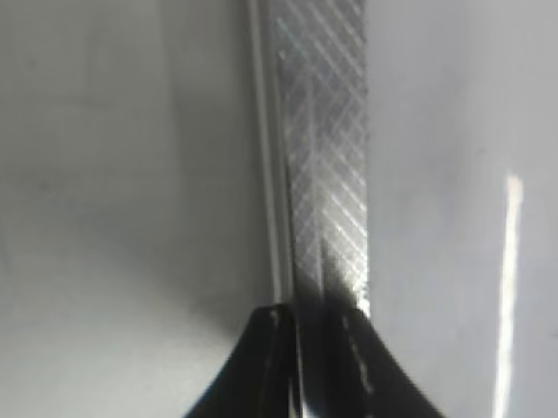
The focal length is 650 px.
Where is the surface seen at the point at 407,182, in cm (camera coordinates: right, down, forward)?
(2.3, -0.5, 11.5)

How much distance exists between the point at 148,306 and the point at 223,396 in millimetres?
34

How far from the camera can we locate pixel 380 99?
0.11 m

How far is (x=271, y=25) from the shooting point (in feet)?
0.32

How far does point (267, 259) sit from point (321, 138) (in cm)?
2.5

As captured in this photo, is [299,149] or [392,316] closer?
[299,149]

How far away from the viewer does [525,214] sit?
127 millimetres

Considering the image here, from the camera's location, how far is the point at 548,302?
0.13m

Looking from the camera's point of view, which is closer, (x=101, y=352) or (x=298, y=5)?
(x=298, y=5)

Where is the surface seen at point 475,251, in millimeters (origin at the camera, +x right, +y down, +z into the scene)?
(38, 8, 126)

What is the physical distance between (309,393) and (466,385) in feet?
0.12

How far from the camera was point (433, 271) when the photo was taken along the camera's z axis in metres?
0.12

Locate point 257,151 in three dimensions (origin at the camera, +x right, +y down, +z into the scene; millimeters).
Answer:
(-4, -10, 108)

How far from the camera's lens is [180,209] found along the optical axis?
11.0 centimetres

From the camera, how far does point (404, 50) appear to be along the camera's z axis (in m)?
0.10

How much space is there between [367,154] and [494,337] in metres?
0.05

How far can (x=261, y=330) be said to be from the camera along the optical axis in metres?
0.11

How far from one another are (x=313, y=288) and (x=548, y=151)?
0.05m

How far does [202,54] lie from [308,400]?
0.07m

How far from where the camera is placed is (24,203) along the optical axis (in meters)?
0.10

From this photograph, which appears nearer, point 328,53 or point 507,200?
point 328,53
